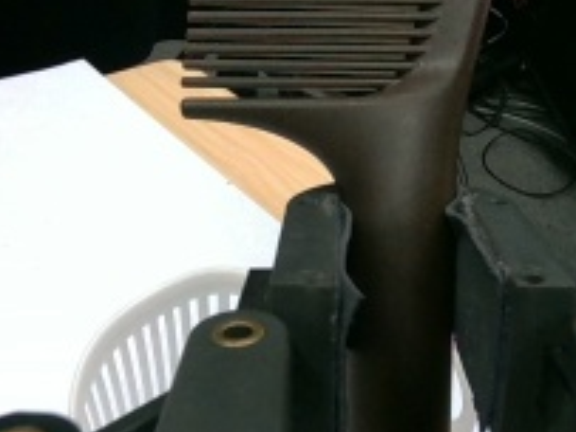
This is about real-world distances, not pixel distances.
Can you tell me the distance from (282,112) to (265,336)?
0.030 meters

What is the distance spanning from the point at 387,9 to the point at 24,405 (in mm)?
278

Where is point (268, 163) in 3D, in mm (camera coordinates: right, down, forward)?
(-14, -39, 462)

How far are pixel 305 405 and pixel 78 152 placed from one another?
0.400 m

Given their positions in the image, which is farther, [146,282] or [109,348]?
[146,282]

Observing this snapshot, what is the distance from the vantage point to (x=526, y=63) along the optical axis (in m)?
1.758

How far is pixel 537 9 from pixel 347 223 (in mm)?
1854

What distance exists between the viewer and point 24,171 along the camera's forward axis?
41.9 centimetres

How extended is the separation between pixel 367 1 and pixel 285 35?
12mm

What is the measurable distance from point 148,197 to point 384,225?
346 mm

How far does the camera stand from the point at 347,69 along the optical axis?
8.1 centimetres

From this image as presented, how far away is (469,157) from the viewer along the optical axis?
1639 mm

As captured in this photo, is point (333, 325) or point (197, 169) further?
point (197, 169)

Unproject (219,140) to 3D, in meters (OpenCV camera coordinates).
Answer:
(-0.051, -0.058, 0.476)

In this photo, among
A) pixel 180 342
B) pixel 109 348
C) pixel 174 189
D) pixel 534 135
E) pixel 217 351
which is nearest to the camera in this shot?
pixel 217 351

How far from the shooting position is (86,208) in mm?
400

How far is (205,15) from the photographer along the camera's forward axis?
0.275ft

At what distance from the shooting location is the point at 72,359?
0.316 metres

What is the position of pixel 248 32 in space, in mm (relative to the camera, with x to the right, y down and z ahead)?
(-5, -25, 83)

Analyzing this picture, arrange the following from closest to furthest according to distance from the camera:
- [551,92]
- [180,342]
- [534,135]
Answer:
[180,342], [551,92], [534,135]

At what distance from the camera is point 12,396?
298mm

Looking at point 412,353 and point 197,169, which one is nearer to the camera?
point 412,353

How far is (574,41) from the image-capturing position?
1.513 m
